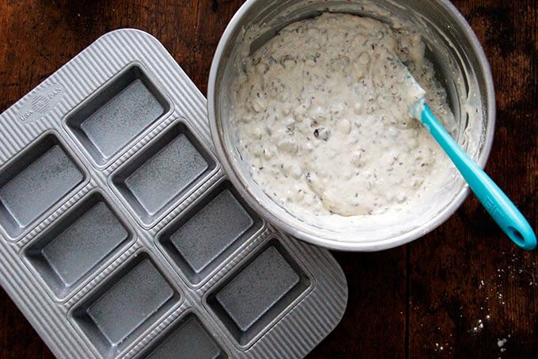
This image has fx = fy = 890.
Operator: Determine whether the rubber spatula is located at a distance greater than 1000 millimetres from the camera. (yes/no)
Robot: No
Operator: Report the depth value at point <58, 17>. Answer in a sentence.
Robot: In this image, the depth of point <58, 17> is roughly 992 millimetres.
Operator: how far away is the batter in bowl located at <339, 118> from the rubber spatula located at <475, 177>
Answer in a sentence.
Robot: The direct distance between the rubber spatula located at <475, 177> and the batter in bowl located at <339, 118> works out to 166 millimetres.
Operator: Determine the distance from point <488, 42> to point <202, 241>. Answer in a sentence.
Robot: The distance from point <488, 42> to point <202, 241> is 388 millimetres.
